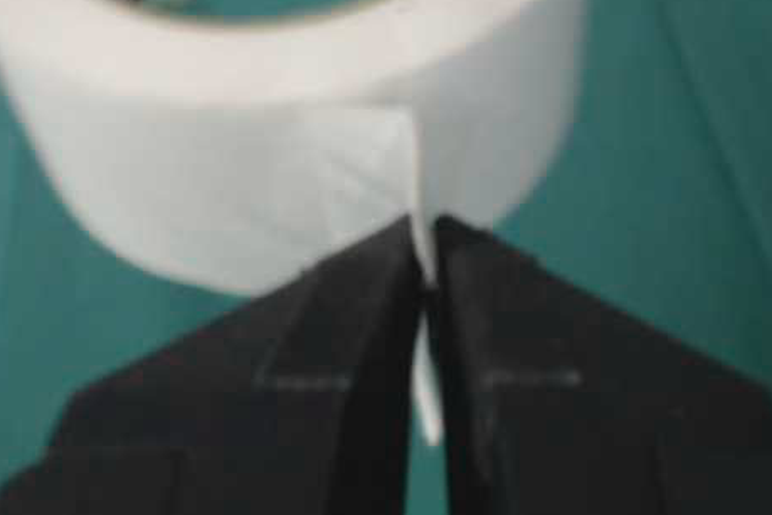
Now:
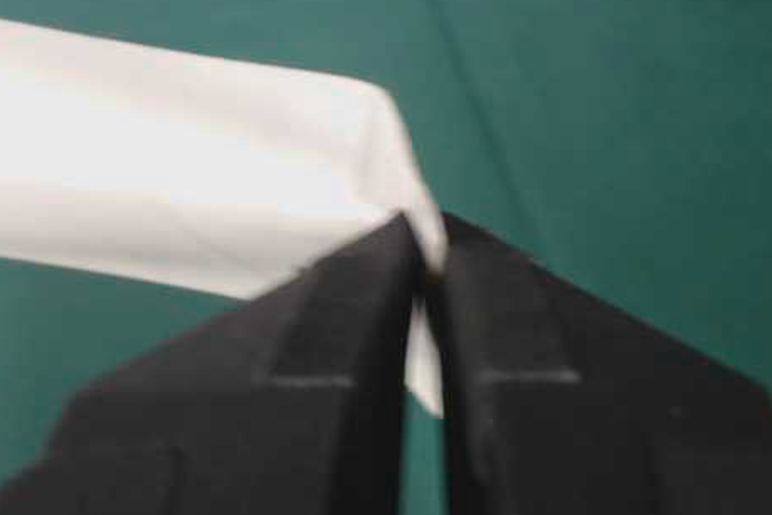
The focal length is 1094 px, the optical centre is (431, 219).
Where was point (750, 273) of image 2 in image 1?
out of view
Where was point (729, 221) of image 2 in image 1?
out of view
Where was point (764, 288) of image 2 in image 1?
out of view
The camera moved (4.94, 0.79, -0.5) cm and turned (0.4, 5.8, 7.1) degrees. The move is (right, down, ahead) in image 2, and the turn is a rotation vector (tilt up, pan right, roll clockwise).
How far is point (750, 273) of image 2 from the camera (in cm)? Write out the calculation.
In image 1: out of view, so can't triangulate
Depth ≈ 31.2 cm
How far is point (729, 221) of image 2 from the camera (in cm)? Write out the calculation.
In image 1: out of view, so can't triangulate
Depth ≈ 32.4 cm
